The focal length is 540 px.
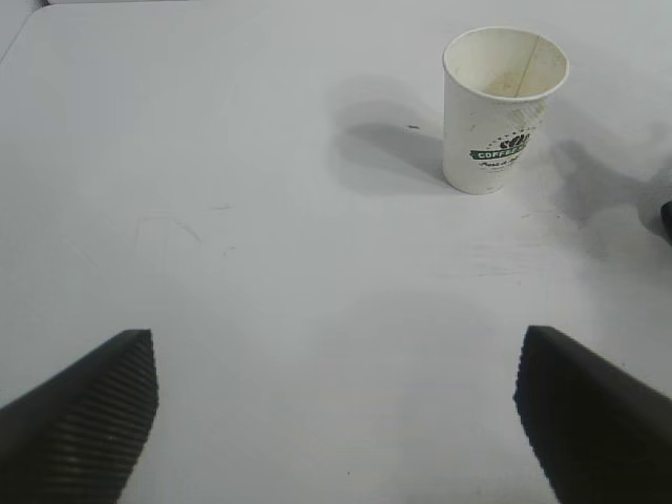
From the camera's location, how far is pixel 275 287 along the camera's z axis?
0.417 meters

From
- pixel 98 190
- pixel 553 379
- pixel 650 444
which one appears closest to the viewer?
pixel 650 444

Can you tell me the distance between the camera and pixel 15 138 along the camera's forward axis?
51.9cm

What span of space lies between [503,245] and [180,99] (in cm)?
34.6

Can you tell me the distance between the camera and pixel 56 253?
17.34 inches

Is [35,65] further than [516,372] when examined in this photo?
Yes

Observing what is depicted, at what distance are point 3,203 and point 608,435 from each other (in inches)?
20.22

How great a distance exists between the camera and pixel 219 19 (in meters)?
0.628

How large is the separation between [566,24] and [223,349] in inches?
20.01

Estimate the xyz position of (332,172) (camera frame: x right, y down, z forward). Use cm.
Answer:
(-0.9, -5.8, 48.5)

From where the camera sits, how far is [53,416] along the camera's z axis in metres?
0.083

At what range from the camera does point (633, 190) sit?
465 mm

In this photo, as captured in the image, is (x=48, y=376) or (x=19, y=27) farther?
(x=19, y=27)

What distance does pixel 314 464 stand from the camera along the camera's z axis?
34.0cm

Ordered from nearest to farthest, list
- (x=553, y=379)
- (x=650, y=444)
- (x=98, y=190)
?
1. (x=650, y=444)
2. (x=553, y=379)
3. (x=98, y=190)

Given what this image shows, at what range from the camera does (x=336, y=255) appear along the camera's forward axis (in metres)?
0.433

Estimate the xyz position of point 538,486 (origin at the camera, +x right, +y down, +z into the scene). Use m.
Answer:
(0.117, 0.149, 0.327)

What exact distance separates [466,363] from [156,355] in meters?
0.218

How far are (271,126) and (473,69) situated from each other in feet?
0.636

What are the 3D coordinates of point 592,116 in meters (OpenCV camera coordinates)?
(0.239, -0.116, 0.521)

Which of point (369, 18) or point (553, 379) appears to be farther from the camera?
point (369, 18)

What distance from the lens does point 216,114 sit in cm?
53.3

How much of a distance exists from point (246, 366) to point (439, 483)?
0.147 meters
